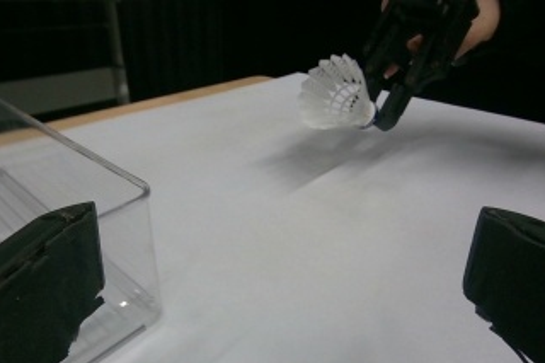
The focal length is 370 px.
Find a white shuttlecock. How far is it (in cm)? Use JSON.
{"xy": [338, 106], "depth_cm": 33.0}
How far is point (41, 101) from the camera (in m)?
1.669
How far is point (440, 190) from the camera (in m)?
0.337
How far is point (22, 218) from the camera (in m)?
0.276
